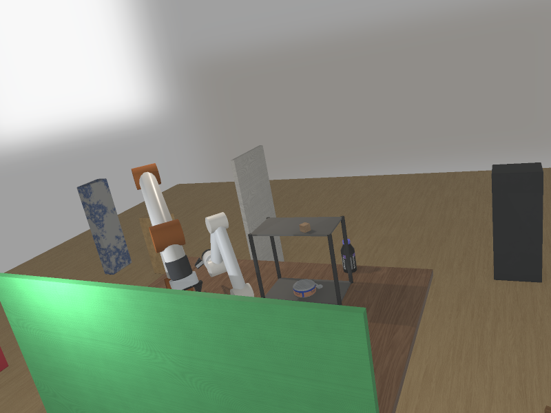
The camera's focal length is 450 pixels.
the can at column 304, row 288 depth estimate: 1.64 m
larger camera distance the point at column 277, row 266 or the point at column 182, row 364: the point at column 277, row 266
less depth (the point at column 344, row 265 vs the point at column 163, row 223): the point at column 163, row 223
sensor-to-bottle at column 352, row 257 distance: 1.76 m
